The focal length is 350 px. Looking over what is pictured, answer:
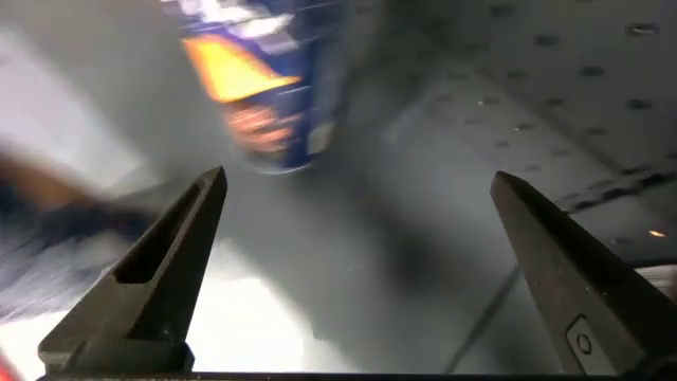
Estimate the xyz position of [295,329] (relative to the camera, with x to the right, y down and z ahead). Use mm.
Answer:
(-25, 83, 205)

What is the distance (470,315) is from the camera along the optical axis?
0.215 m

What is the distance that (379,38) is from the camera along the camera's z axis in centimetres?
21.8

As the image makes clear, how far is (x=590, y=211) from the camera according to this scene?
204 mm

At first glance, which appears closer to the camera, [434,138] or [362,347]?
[362,347]

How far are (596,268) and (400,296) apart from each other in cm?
14.7

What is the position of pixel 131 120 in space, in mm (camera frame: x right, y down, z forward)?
(-151, -51, 251)

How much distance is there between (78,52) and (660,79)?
365 mm

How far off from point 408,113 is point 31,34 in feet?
1.006

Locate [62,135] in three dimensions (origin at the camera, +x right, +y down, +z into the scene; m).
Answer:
(-0.195, -0.038, 0.242)

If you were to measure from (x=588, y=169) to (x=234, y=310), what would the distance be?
0.215 meters

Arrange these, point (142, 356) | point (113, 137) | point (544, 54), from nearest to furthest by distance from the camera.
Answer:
point (142, 356)
point (544, 54)
point (113, 137)

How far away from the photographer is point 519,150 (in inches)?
8.22

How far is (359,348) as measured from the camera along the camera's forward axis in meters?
0.203

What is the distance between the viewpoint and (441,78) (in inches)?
8.26

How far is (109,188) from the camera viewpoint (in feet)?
0.752

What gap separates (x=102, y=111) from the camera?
0.252 m

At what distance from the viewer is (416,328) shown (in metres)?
0.210

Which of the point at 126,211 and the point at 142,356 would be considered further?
the point at 126,211

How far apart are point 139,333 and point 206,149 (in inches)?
7.60

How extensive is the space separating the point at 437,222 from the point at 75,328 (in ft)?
0.674

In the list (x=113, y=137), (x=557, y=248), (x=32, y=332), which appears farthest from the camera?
(x=113, y=137)

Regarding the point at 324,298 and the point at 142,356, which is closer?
the point at 142,356
